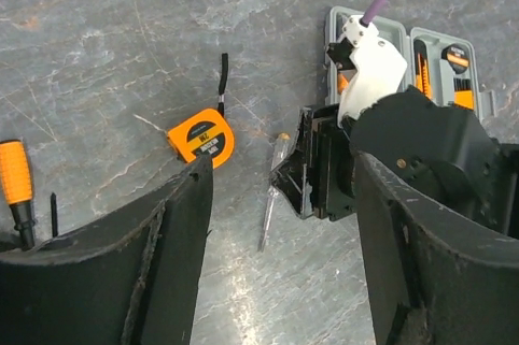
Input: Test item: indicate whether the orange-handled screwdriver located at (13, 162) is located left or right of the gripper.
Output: Left.
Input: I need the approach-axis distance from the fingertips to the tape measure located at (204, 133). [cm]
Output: 18 centimetres.
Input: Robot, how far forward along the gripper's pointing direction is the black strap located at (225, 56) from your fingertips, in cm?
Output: 28 centimetres.
